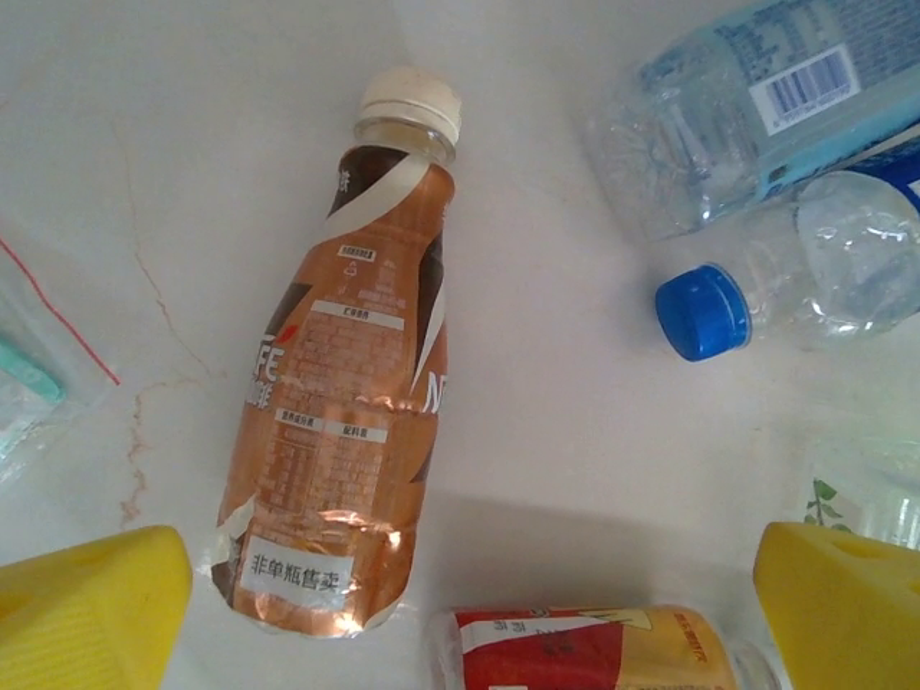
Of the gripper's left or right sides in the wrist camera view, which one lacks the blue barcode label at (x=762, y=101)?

left

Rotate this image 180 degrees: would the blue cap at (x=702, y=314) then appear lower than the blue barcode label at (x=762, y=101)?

no

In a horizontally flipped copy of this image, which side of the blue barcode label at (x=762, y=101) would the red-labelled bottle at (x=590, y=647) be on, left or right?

right

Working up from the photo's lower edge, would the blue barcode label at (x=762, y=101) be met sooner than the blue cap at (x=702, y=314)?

no

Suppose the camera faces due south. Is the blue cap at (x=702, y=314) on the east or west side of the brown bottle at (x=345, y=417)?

west

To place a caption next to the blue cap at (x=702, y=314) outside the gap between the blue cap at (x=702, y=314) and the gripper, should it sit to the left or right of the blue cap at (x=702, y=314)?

right

